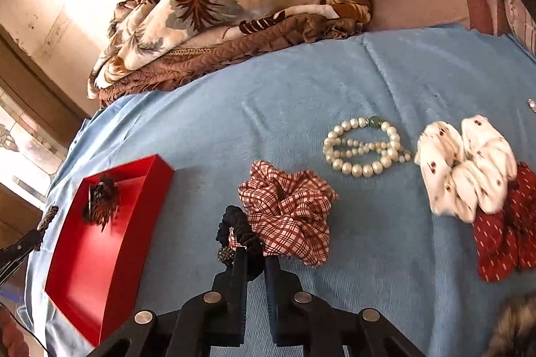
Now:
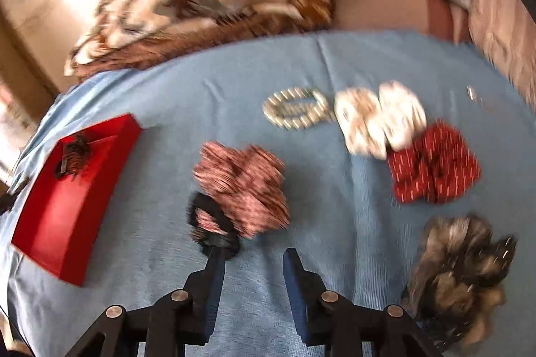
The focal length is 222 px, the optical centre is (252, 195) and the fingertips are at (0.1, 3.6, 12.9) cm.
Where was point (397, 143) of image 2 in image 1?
[488, 206]
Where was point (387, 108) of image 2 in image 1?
[474, 154]
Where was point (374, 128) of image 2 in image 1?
[463, 184]
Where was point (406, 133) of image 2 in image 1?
[499, 194]
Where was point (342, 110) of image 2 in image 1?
[429, 161]
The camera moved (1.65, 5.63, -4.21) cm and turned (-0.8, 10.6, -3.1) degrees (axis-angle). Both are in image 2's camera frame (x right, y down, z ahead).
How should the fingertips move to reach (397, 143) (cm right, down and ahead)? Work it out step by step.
Match in image 1: (488, 206)
Lens distortion: too large to triangulate
Depth by eye ≈ 14.8 cm
Right of the camera ≈ 11.7 cm
Down from the camera ≈ -4.2 cm
From the fingertips = (right, down, depth) - fingertips = (11.7, -4.2, 14.8) - (0.1, 3.6, 12.9) = (11.6, -7.8, 1.9) cm
Would the fingertips close on that exact spot? no
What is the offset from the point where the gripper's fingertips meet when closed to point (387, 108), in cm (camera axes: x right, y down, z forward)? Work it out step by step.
Match in image 1: (474, 154)
Lens distortion: too large to triangulate
Depth by eye ≈ 15.4 cm
Right of the camera ≈ 11.5 cm
Down from the camera ≈ -7.4 cm
From the fingertips = (right, down, depth) - fingertips = (11.5, -7.4, 15.4) - (0.1, 3.6, 12.9) = (11.4, -11.0, 2.5) cm
Would the fingertips close on that exact spot? no
